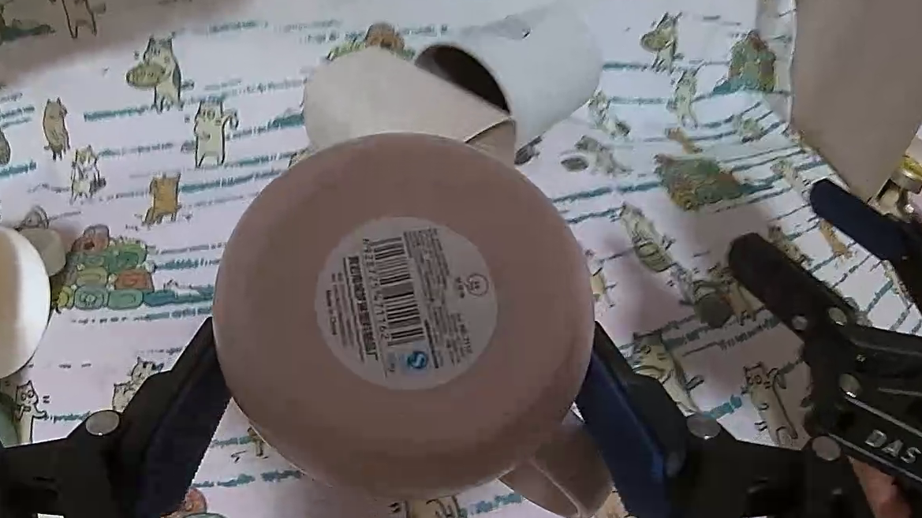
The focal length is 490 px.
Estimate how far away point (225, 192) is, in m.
0.284
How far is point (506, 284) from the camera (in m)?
0.088
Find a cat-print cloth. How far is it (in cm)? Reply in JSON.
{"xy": [117, 103], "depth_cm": 29.5}
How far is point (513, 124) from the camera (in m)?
0.239
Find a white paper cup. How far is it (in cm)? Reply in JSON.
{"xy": [534, 65], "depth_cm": 25.9}
